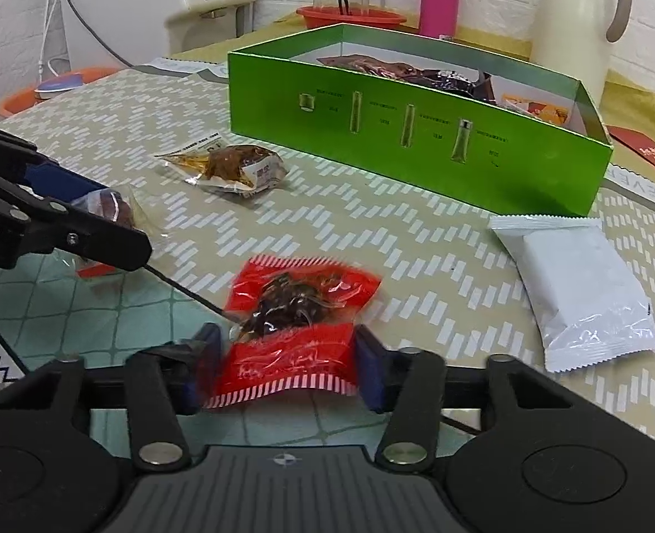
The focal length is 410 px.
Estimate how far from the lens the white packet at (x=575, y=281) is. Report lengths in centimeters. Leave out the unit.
17.7
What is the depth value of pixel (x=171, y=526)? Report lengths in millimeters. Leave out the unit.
42
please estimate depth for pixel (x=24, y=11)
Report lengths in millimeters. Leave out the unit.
691
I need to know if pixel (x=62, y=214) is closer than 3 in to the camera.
No
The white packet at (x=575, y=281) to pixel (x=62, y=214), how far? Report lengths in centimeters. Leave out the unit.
22.3
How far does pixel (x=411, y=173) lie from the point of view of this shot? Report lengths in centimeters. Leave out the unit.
27.4
